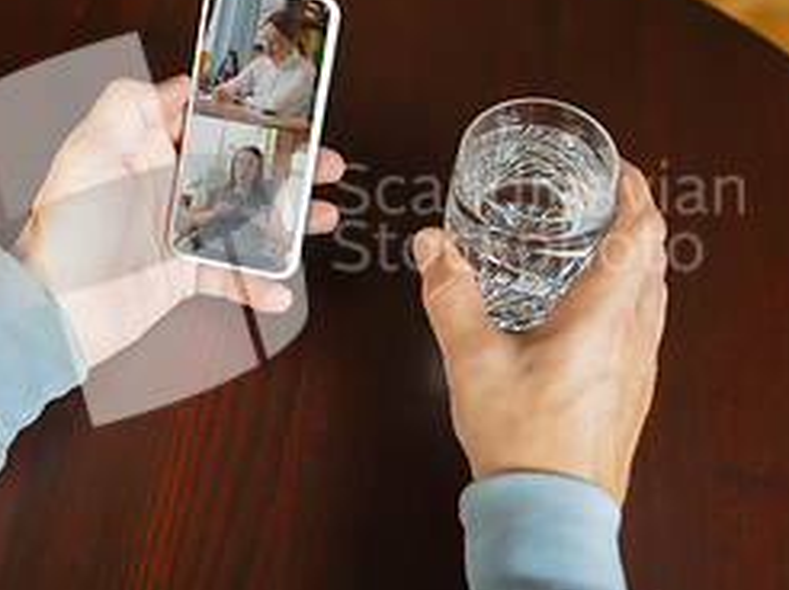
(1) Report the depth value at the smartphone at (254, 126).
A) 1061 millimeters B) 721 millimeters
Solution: B
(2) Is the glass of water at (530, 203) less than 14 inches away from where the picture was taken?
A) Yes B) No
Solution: B
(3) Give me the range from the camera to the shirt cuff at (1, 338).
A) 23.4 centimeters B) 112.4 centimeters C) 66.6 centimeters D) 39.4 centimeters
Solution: C
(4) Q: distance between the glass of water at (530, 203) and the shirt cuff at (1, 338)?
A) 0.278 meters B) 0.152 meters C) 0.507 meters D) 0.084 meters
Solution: A
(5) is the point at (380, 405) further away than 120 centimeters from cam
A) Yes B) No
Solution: B
